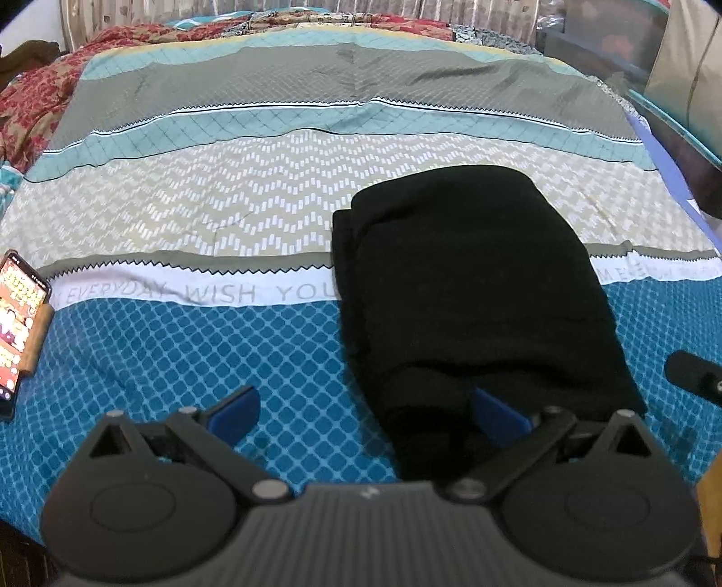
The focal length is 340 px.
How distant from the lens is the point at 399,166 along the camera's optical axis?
38.7 centimetres

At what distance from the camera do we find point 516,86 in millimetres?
505

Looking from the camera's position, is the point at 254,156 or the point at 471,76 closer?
the point at 254,156

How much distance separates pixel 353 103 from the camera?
0.460m

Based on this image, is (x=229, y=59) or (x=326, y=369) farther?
(x=229, y=59)

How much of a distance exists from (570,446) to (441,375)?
77 millimetres

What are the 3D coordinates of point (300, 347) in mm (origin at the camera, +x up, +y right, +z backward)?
(-25, -48, -226)

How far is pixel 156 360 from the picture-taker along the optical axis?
0.205 m

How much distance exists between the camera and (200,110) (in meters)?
0.420

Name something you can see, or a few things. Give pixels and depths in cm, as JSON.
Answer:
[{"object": "patterned bedsheet", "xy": [226, 217], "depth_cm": 30.3}, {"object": "black pants", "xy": [474, 289], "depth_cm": 18.7}]

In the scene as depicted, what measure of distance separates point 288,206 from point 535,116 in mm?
497

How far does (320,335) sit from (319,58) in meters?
0.558

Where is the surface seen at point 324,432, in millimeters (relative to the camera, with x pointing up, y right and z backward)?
(-73, -27, -191)

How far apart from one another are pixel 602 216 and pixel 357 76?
45.3 cm

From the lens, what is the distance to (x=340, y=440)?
189 millimetres

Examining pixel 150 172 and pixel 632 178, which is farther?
pixel 632 178

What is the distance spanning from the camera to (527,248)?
0.203 metres

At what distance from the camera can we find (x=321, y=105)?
45.3cm
